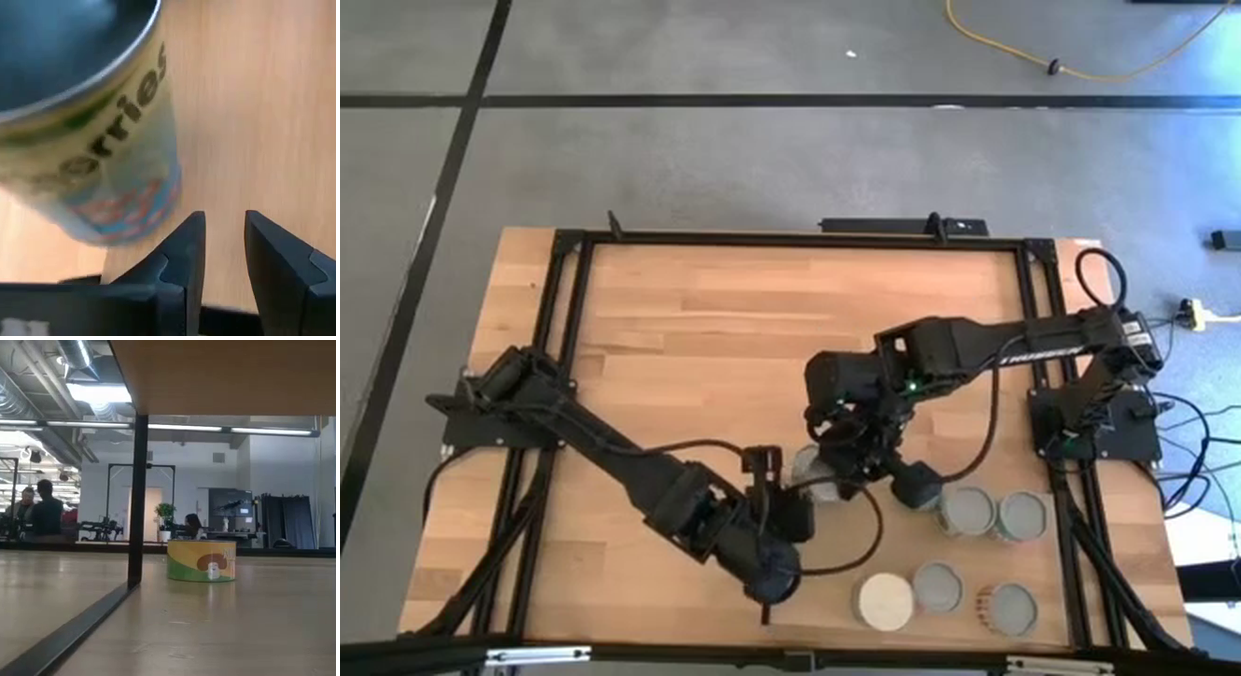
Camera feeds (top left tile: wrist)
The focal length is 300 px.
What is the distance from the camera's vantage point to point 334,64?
0.485 feet

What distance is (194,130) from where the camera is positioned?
0.499ft

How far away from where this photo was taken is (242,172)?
14.2 centimetres

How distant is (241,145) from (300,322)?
9.7cm

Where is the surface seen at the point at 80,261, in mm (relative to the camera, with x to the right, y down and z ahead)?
(-89, 96, 317)

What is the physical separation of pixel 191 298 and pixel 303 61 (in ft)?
0.452

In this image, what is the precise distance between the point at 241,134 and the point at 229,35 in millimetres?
59

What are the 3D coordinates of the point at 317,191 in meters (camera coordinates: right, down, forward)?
(0.069, 0.011, 0.133)

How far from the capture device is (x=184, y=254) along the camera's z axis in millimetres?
71

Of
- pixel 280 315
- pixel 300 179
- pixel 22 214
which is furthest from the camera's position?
pixel 22 214

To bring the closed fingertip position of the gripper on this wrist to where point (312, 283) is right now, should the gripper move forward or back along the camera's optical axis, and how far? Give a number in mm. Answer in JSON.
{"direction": "back", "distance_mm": 52}

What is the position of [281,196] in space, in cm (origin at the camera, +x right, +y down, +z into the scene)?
(5.2, 1.3, 13.5)

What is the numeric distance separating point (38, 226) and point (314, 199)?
298 mm

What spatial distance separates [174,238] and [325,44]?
0.448 ft

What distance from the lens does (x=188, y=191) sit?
144 millimetres

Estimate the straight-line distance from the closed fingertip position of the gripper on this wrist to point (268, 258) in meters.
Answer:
0.033

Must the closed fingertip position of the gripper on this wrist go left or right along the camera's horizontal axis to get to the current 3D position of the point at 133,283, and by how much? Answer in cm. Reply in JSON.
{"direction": "left", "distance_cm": 2.6}

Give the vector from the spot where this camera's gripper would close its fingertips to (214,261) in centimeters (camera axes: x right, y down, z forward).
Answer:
(0.0, 2.0, 2.0)

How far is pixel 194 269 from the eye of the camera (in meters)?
0.068

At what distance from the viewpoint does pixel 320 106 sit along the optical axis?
14.3 cm

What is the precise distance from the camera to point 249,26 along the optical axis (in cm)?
16.4

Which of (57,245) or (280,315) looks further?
(57,245)

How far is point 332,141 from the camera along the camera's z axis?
0.138m

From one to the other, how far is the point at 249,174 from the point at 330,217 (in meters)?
0.041

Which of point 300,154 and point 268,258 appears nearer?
point 268,258

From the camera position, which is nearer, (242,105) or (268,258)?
(268,258)

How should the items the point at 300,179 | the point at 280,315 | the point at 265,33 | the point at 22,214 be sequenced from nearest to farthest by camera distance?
the point at 280,315, the point at 300,179, the point at 265,33, the point at 22,214
